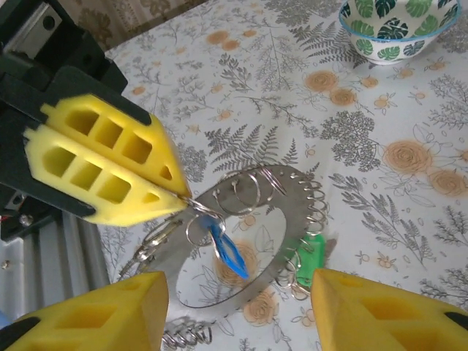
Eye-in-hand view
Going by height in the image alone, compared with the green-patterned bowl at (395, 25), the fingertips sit lower.
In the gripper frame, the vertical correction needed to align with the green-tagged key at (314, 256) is 8.7 centimetres down.
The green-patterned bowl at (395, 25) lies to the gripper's right.
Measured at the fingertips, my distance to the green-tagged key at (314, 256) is 15.7 centimetres.
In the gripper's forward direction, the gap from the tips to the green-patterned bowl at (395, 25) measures 34.8 centimetres.
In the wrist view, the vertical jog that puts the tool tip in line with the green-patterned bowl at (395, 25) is 9.4 centimetres up.
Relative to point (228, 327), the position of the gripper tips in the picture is higher.
